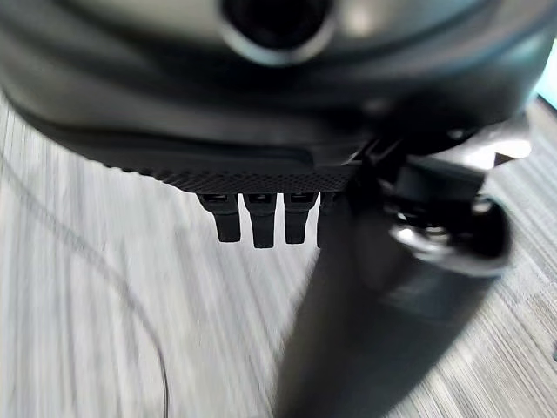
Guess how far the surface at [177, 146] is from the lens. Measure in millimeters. 62
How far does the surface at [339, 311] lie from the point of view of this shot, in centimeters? 7.0
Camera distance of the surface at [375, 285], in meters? 0.061
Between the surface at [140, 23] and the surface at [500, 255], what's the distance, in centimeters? 8.0
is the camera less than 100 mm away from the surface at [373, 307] Yes
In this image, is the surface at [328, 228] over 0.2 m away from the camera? No
